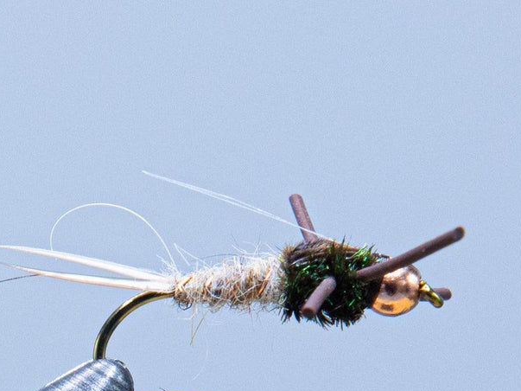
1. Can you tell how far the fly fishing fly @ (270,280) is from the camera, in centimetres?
5.8 cm
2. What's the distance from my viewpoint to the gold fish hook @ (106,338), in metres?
0.055 m
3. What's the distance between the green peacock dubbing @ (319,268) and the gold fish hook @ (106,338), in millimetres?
12 mm
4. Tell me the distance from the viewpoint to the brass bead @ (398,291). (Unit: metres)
0.057 m
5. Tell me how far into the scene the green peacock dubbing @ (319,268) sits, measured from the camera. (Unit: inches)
2.2 in
